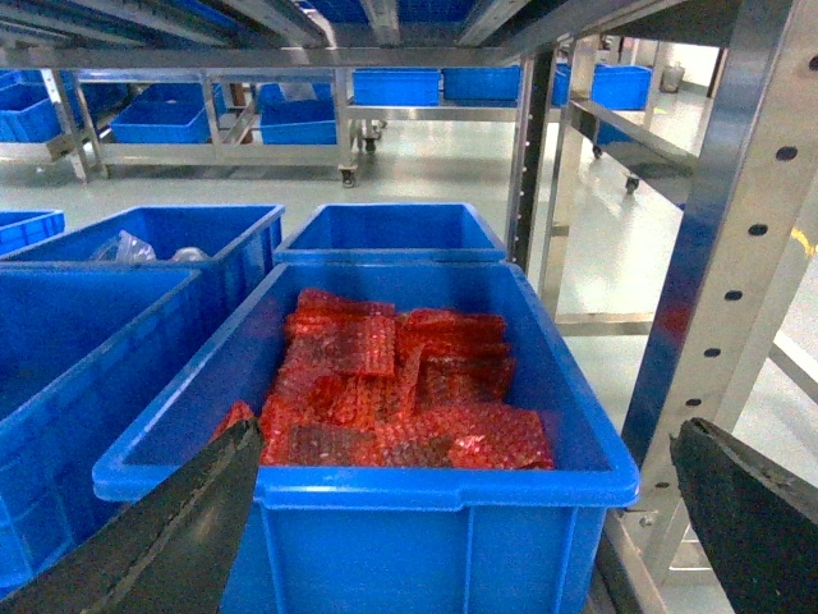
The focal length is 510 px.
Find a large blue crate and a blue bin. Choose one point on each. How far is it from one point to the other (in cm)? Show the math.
Large blue crate: pixel (441, 230), depth ≈ 119.7 cm
Blue bin: pixel (23, 229), depth ≈ 104.5 cm
Gap across the image ≈ 86.7 cm
Depth gap = 119.7 - 104.5 = 15.2 cm
Total distance = √(gap across the image² + depth gap²) = √(86.7² + 15.2²) = 88.0 cm
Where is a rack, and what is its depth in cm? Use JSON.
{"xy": [745, 242], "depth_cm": 34.5}
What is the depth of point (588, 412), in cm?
38.4
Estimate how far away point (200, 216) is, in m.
1.166
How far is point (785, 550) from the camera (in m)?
0.074
